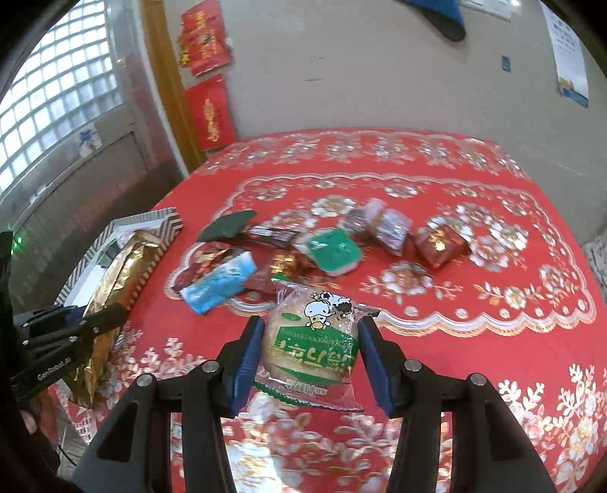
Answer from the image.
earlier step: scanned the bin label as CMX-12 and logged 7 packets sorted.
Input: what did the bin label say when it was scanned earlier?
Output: the bin label was scanned as CMX-12.
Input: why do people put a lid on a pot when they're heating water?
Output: the lid traps heat so the water boils faster.
Input: Along the viewing direction, how far away is the point at x=392, y=112?
Output: Depth: 52.1 cm.
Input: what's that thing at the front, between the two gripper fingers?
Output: it's a packaged snack in a clear and green wrapper with a cartoon on it.
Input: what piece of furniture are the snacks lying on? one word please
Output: table
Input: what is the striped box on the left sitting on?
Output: the striped box is on the table with the floral cloth.
